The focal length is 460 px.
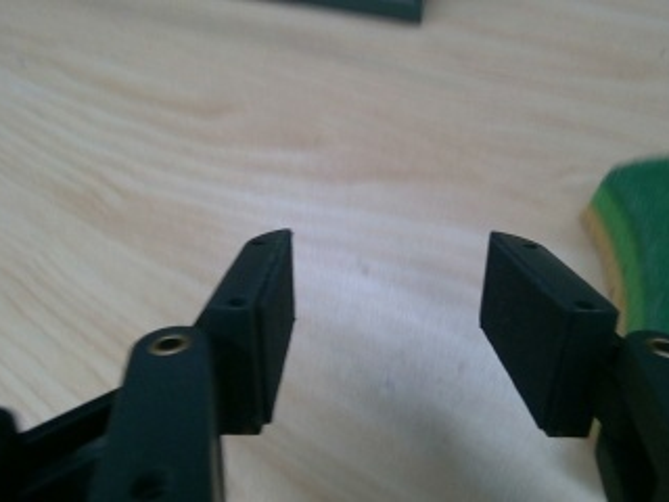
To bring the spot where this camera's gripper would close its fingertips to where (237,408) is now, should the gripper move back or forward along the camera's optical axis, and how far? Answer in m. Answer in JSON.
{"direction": "back", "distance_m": 0.034}

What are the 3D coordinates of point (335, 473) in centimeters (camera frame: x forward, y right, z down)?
(12.8, 0.0, 6.3)

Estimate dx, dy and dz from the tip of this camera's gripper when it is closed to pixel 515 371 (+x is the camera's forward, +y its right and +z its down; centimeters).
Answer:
(-2.1, 2.4, 1.6)

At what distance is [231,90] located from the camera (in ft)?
0.74

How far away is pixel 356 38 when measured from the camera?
241mm

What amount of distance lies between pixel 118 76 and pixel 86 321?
0.467 feet

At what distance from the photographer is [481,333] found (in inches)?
5.73

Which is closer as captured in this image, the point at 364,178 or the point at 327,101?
the point at 364,178

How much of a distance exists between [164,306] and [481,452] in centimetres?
11.5

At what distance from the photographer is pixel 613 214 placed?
14.3 cm

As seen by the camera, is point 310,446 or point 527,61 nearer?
point 310,446

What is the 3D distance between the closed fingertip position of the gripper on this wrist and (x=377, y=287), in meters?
0.05

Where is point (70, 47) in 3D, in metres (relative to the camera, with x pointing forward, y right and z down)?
(0.260, -0.149, -0.115)

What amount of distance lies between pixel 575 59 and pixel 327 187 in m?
0.14

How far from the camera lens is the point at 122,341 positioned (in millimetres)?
157

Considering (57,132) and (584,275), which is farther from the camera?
(57,132)

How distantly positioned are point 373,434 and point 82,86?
0.23m

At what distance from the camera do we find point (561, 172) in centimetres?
17.9

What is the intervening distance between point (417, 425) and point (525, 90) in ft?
0.53

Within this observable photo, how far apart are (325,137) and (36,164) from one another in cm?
13.2

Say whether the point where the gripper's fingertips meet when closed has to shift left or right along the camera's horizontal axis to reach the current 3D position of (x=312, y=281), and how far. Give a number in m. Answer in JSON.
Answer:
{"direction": "left", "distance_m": 0.021}

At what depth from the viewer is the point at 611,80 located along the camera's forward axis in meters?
0.21

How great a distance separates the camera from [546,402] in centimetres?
7.9

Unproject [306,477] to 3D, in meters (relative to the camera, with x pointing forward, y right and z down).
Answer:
(0.128, -0.008, 0.064)

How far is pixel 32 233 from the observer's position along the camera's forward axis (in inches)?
7.40

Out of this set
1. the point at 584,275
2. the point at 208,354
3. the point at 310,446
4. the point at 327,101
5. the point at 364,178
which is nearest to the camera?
the point at 208,354

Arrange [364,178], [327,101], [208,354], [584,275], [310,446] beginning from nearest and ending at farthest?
1. [208,354]
2. [310,446]
3. [584,275]
4. [364,178]
5. [327,101]
